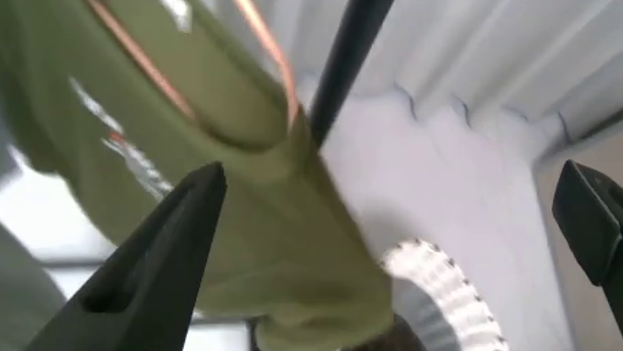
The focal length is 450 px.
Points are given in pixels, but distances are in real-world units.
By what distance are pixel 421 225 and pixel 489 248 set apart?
0.737 feet

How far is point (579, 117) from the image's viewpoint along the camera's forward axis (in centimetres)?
143.6

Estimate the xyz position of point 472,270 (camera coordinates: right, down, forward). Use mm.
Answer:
(470, 279, 1242)

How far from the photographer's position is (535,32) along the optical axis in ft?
3.458

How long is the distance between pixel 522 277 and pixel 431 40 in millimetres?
743

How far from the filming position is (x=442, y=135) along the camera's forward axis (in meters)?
1.418

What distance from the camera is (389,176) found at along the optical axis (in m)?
1.310

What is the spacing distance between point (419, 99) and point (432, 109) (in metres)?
0.058

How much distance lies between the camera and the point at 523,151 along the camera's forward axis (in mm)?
1463

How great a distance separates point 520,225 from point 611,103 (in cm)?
48.6

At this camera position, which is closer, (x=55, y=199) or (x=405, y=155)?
(x=55, y=199)

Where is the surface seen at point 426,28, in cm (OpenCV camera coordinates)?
(29.0, -37.2, 110.2)

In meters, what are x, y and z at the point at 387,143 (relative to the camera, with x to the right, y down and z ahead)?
(0.236, -0.098, 1.356)

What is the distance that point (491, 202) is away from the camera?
4.428 ft

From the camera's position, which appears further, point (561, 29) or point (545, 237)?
point (545, 237)

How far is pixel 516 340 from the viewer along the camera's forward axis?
46.43 inches

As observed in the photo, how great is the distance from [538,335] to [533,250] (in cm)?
25.7

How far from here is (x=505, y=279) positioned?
1.248m

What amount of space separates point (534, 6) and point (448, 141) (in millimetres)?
520

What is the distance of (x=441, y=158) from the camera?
4.518 feet

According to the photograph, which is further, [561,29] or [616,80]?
[616,80]
